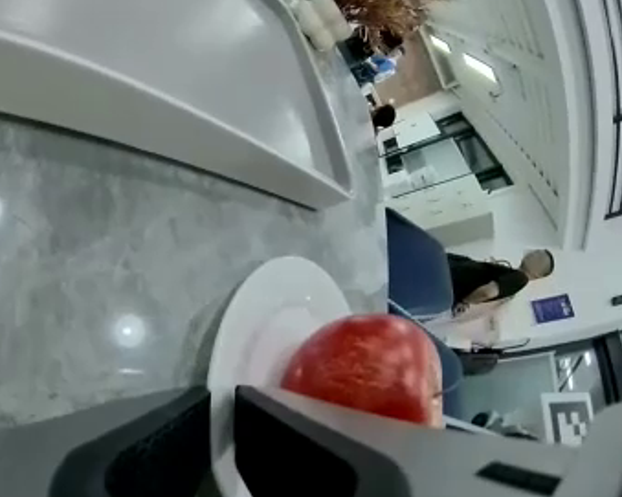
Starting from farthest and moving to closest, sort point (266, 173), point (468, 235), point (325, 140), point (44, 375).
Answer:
point (468, 235) > point (325, 140) > point (266, 173) > point (44, 375)

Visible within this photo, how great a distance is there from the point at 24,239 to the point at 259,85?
0.20m

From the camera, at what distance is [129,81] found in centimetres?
6.4

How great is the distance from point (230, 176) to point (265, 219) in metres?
0.04

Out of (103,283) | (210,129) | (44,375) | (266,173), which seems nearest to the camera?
(44,375)

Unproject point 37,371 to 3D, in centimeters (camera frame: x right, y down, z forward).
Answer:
(-7.5, 3.6, 4.9)

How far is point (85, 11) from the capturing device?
2.83 inches

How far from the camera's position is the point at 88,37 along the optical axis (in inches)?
2.87

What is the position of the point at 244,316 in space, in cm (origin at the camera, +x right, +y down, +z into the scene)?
(-2.9, 3.2, 12.3)

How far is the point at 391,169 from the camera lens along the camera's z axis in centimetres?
530.4

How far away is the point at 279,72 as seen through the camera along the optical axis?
23.9cm

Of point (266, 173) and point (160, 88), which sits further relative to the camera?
point (266, 173)

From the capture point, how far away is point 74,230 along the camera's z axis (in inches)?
2.70

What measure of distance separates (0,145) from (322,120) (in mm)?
263

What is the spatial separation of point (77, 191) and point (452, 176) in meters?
4.95

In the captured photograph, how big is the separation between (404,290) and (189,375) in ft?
2.42

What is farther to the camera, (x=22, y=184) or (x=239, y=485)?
(x=239, y=485)

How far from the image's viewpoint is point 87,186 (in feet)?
0.25

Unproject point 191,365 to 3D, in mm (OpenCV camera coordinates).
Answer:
(-46, 49, 100)

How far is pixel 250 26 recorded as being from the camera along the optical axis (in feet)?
0.72

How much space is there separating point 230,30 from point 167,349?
0.23m

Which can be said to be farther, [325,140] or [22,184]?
[325,140]

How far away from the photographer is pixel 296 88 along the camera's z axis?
259 mm
